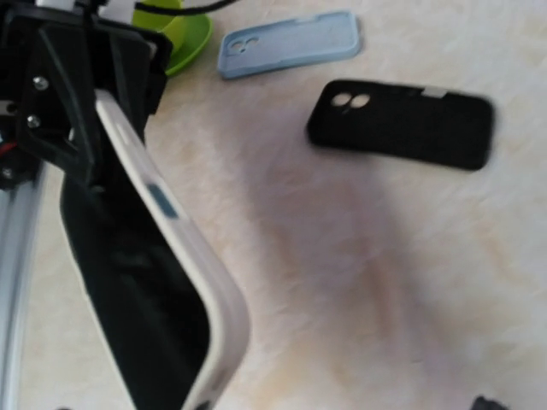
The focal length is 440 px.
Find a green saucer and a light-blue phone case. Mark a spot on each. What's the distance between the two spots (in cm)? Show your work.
Green saucer: at (198, 29), depth ~ 51.1 cm
Light-blue phone case: at (321, 38), depth ~ 45.7 cm
Gap in the image plane ~ 14.8 cm
Depth gap = 51.1 - 45.7 = 5.4 cm
Distance = sqrt(gap in the image plane**2 + depth gap**2) = sqrt(14.8**2 + 5.4**2) = 15.8 cm
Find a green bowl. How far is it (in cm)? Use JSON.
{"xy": [172, 26], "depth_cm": 45.6}
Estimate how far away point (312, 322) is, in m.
0.28
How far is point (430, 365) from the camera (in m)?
0.25
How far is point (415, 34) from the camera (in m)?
0.42
